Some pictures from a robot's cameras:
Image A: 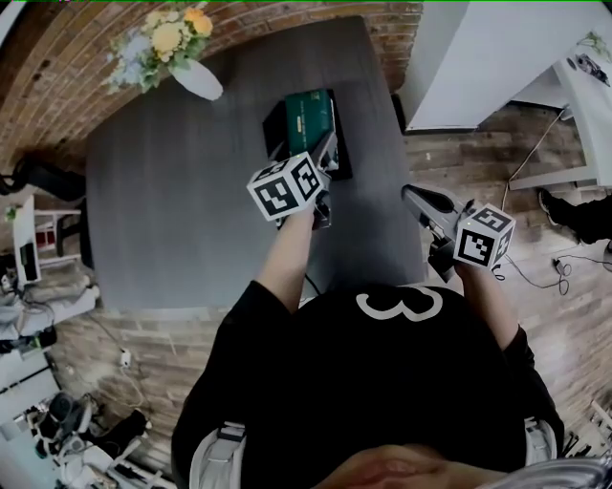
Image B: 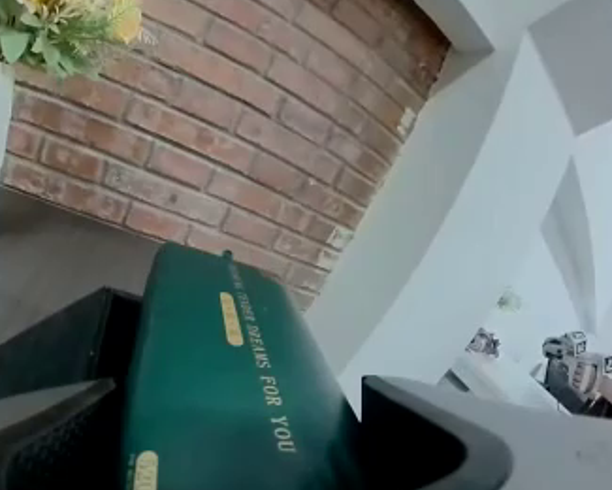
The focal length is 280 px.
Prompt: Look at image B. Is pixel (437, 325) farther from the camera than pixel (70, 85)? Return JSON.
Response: {"estimate": true}

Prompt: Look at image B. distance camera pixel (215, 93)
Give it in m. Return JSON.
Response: {"estimate_m": 0.429}

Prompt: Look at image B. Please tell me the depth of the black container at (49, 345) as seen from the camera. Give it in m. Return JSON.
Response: {"estimate_m": 0.121}

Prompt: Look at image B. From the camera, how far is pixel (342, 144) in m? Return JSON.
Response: {"estimate_m": 0.574}

